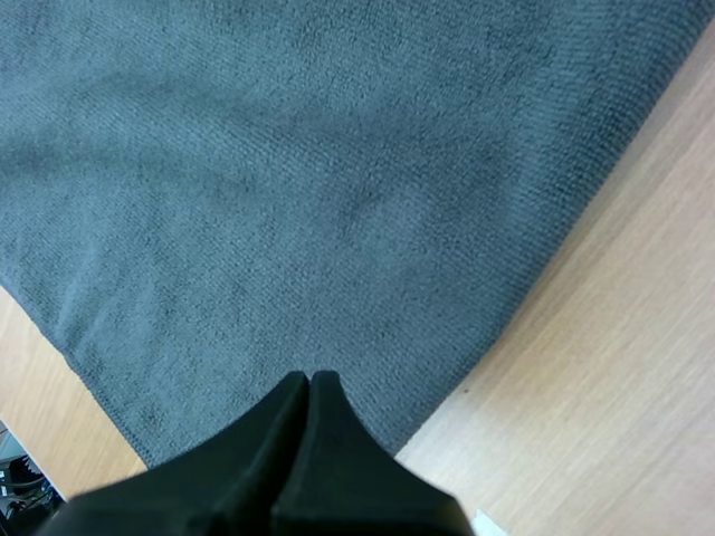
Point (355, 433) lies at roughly 7.9 cm from the camera.
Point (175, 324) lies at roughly 19.3 cm from the camera.
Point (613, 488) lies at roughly 13.8 cm from the camera.
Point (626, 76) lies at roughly 12.0 cm from the camera.
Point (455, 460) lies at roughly 15.6 cm from the camera.
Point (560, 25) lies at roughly 13.6 cm from the camera.
